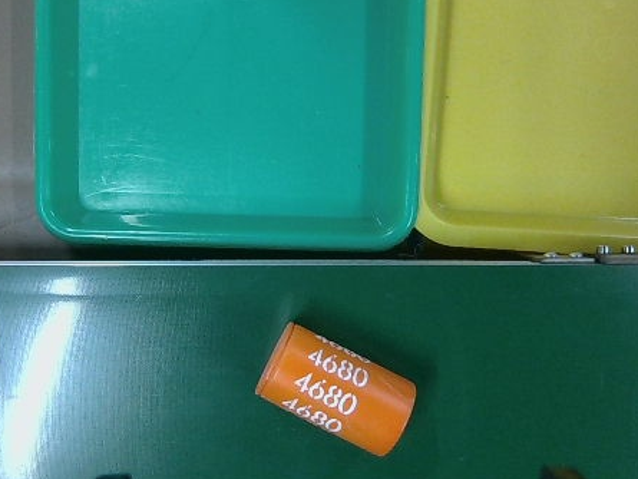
Tell me how far it is between the point at (179, 463) and the point at (588, 244). Measure in m.
Approximately 0.292 m.
Range to the point at (498, 108)? Measure in m.
Approximately 0.455 m.
Range to the point at (89, 228)? Measure in m.
Approximately 0.438 m.
Length of the straight line joining the point at (463, 136) and the point at (498, 108)? Measure in m.
Approximately 0.029 m.
For the log: distance between the point at (579, 20) and the point at (354, 188)? Measure in m.
Approximately 0.185 m.
What's the camera depth reading for the point at (579, 20)? Measure in m.
Approximately 0.453 m.
Does the point at (463, 136) sit beyond the 1 m mark from the camera? True or false?
False.
